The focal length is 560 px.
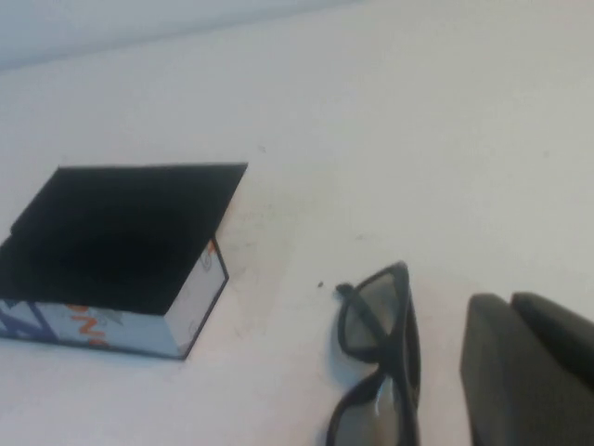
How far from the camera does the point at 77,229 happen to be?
38.1 cm

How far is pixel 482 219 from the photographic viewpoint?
14.31 inches

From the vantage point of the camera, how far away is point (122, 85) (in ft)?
2.156

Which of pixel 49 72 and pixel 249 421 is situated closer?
pixel 249 421

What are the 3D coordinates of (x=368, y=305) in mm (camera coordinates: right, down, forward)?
(46, 44, 324)

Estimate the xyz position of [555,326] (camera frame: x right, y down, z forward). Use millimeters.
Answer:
(47, 17, 99)

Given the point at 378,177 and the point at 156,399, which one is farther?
the point at 378,177

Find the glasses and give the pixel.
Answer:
(376,321)

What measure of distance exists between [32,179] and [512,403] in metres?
0.527

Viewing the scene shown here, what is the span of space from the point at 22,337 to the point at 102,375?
0.233 feet

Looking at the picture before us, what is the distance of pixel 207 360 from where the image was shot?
1.064 ft

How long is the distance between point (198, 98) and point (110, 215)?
24.1 centimetres

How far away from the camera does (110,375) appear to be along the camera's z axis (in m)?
0.331

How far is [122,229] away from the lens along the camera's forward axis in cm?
37.0

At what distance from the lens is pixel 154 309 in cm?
31.0

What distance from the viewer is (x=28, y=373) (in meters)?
0.346

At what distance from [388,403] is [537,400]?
208 millimetres
